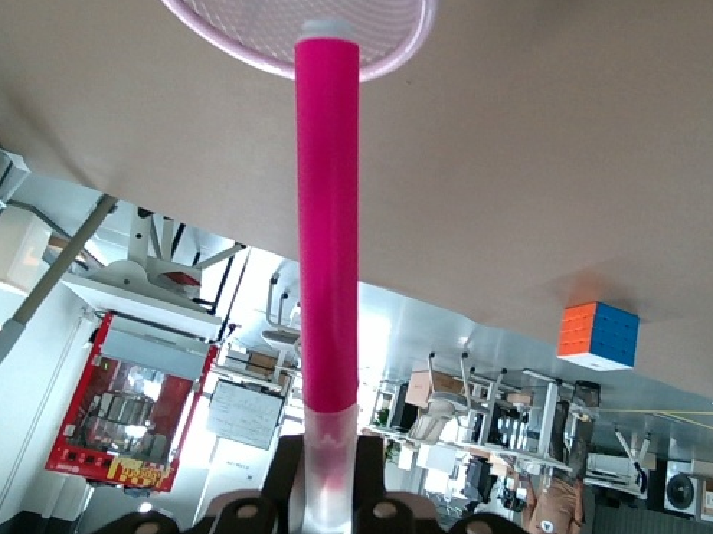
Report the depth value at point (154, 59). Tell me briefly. 371 mm from the camera.
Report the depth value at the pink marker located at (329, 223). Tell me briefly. 132 mm from the camera.
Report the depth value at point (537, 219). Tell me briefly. 448 mm from the camera.
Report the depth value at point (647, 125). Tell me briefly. 306 mm from the camera.
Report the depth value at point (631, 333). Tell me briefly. 604 mm from the camera.
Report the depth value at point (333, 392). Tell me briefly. 141 mm from the camera.
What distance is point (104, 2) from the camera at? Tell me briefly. About 327 mm.
